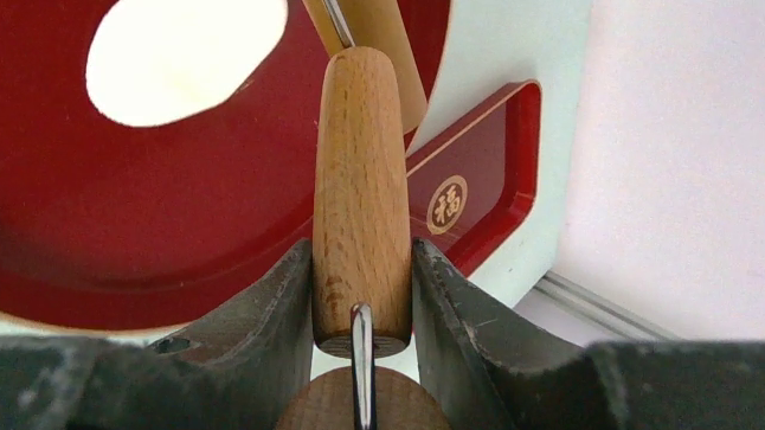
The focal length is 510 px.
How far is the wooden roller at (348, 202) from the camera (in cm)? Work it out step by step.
True size ≈ 2.4 cm
Endpoints: (315, 203), (407, 201)
Apparent size = √((407 − 315)² + (203 − 201)²) = 92 px
Distance = focal length × true size / apparent size = 510 × 2.4 / 92 = 13.3 cm
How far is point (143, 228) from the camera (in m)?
0.256
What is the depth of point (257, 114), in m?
0.278
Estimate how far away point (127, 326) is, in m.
0.243
